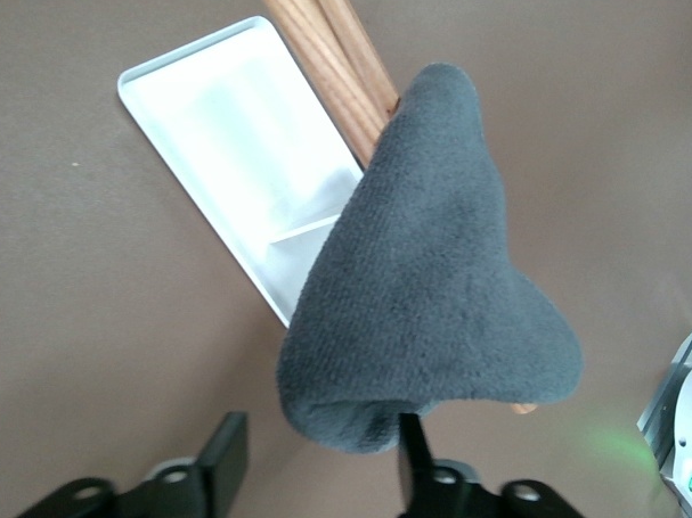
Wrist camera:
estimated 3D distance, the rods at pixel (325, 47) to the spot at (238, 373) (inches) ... 7.1
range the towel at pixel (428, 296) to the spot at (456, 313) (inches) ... 0.5
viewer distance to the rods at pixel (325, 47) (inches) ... 7.7
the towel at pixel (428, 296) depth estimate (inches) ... 5.6
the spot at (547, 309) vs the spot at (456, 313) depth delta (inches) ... 1.4
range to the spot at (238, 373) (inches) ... 10.2
